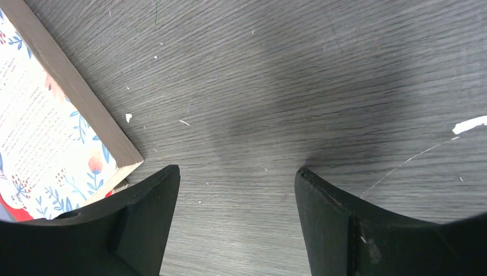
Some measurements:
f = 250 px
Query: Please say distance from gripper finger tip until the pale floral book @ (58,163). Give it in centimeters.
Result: I estimate 17.3 centimeters.
